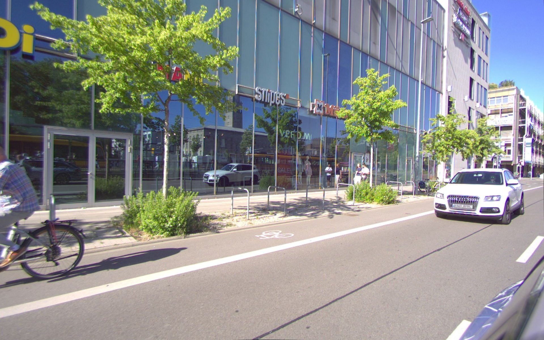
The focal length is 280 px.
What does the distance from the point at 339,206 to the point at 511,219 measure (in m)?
5.17

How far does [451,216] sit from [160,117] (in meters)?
12.0

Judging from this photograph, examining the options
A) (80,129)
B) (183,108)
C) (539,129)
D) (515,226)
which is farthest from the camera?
(539,129)

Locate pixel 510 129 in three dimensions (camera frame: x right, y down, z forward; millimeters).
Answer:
(58036, -8665, 67296)

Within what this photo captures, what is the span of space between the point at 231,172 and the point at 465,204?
49.5 ft

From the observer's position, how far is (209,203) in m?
10.4

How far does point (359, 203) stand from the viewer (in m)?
12.0

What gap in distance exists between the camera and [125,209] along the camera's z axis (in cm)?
698

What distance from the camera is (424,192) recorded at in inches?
687

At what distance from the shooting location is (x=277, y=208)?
996 centimetres

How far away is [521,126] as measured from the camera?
6608cm

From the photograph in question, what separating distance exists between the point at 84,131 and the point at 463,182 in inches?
493

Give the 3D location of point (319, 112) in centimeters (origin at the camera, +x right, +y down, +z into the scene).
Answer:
(298, -303, 1647)

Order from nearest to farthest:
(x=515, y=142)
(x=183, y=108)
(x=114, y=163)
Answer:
(x=114, y=163) < (x=183, y=108) < (x=515, y=142)

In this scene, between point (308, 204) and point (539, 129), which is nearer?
point (308, 204)

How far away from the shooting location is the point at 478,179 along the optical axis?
409 inches

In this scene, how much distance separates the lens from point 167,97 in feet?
22.7

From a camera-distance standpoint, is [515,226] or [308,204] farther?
[308,204]

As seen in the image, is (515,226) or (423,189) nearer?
(515,226)

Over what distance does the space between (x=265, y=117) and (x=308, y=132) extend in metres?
3.06

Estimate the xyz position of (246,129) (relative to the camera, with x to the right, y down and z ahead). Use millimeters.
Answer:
(-2916, -4805, 38039)

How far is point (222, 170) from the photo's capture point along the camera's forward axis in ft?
67.4

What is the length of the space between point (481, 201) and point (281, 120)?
37.5 ft
